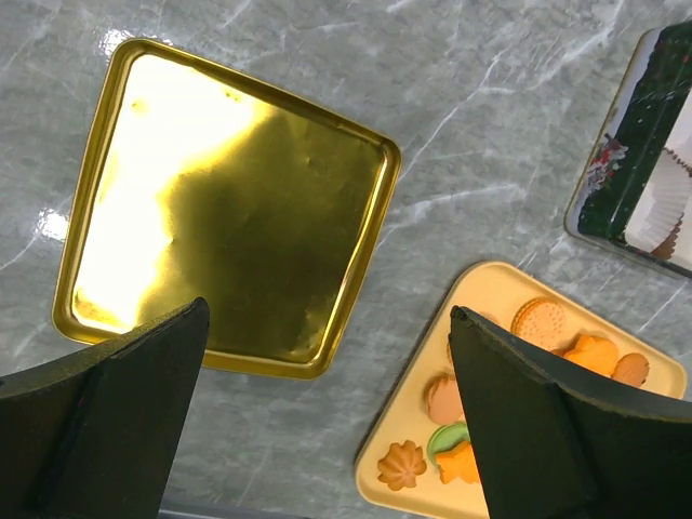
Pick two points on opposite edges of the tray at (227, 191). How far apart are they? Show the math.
True size ≈ 18.2 cm
Edges: (79, 179), (365, 269)
Size in the image = sqrt((365 - 79)^2 + (269 - 179)^2) = 300 px
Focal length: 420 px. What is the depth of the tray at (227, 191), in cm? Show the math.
Depth = focal length * true size / size in the image = 420 * 18.2 / 300 = 25.5 cm
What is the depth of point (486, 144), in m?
0.307
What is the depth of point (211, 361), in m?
0.281
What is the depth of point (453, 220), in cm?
31.5
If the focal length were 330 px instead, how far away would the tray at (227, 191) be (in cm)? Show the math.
Depth = focal length * true size / size in the image = 330 * 18.2 / 300 = 20.0 cm
